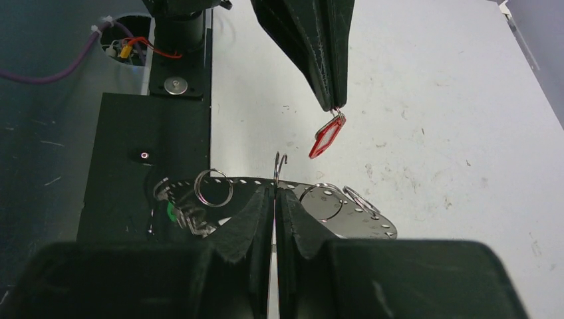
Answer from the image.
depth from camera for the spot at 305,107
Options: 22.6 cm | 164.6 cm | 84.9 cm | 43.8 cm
43.8 cm
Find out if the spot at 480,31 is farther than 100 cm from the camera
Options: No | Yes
No
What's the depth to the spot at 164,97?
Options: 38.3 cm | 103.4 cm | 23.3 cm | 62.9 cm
38.3 cm
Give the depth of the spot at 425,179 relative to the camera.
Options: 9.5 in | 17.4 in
17.4 in
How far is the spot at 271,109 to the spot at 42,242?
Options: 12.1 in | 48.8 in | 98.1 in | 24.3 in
12.1 in
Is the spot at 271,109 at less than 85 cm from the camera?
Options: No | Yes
Yes
